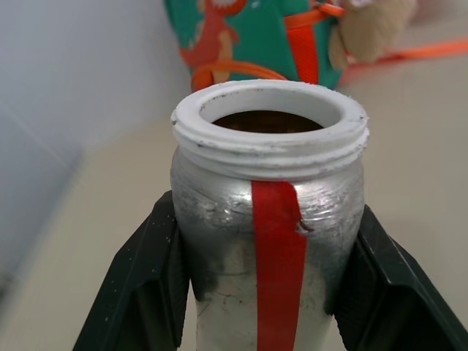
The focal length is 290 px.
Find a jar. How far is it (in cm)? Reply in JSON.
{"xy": [218, 161], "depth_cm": 5.6}
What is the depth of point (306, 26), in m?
0.324
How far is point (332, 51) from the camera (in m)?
0.343
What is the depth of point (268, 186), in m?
0.055
